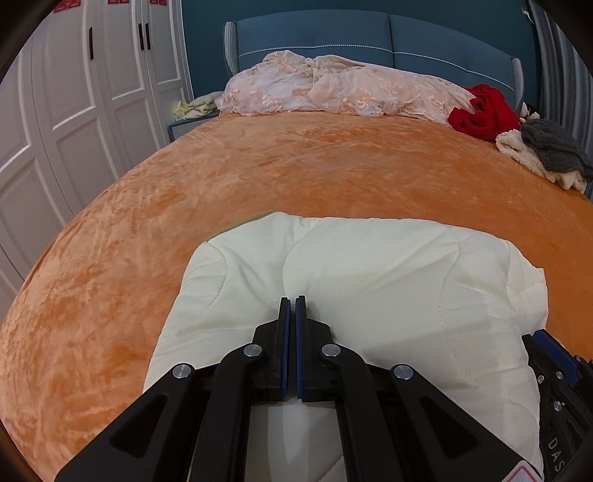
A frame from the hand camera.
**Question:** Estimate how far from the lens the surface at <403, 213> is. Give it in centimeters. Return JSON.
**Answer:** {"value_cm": 23.6}

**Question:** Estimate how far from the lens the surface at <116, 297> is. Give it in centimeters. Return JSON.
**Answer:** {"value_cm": 17.0}

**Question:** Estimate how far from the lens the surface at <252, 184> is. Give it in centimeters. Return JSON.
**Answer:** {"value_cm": 30.6}

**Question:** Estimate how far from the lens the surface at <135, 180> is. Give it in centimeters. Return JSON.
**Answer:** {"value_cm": 39.1}

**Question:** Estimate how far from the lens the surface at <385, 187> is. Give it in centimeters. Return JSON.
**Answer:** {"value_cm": 28.3}

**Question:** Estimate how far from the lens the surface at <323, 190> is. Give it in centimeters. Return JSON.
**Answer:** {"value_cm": 28.2}

